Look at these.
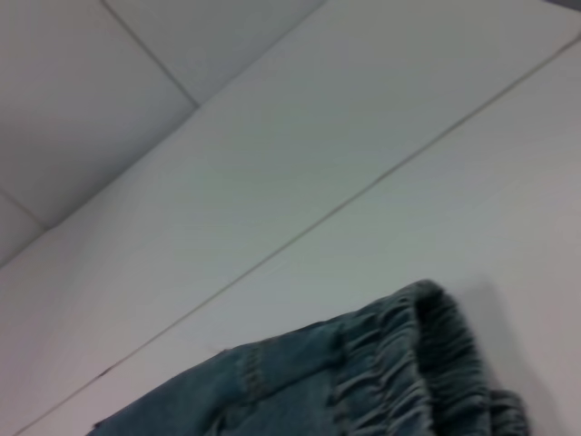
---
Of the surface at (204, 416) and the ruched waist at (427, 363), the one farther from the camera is the surface at (204, 416).
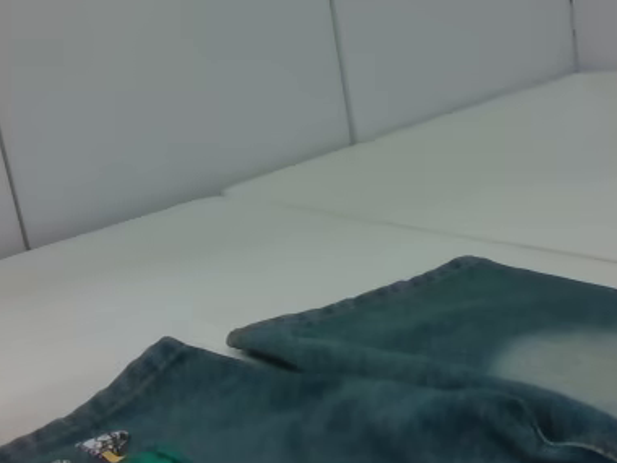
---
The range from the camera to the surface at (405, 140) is one hundred ten centimetres.
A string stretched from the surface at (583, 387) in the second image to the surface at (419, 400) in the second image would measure ten centimetres.
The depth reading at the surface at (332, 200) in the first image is forty-four centimetres.
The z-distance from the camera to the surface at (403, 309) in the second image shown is sixty centimetres.
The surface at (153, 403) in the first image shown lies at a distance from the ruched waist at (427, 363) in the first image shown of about eighteen centimetres.
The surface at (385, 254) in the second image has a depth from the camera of seventy-two centimetres.
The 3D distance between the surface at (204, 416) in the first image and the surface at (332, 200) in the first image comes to twenty centimetres.
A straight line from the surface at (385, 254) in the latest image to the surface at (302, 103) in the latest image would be thirty-nine centimetres long.
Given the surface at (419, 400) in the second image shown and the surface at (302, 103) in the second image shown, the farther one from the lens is the surface at (302, 103) in the second image shown.
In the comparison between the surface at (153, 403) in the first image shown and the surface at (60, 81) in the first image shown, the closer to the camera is the surface at (153, 403) in the first image shown.
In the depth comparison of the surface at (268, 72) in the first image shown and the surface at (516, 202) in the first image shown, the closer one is the surface at (516, 202) in the first image shown.
